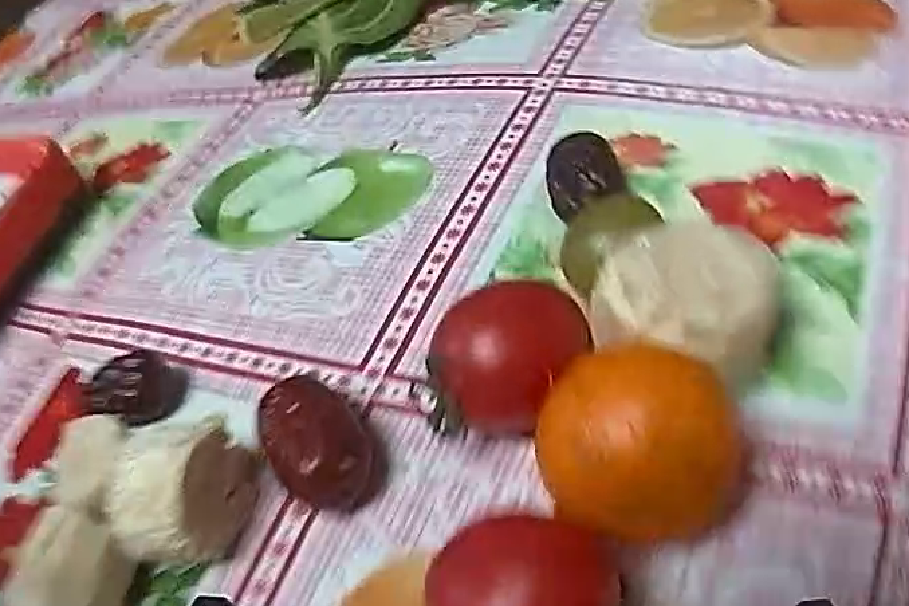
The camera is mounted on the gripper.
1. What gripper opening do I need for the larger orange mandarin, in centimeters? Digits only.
3.6
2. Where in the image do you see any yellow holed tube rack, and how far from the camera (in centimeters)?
No yellow holed tube rack in view
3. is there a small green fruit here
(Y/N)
Y
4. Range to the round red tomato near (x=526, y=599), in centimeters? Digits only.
12.3
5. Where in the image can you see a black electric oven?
Not found
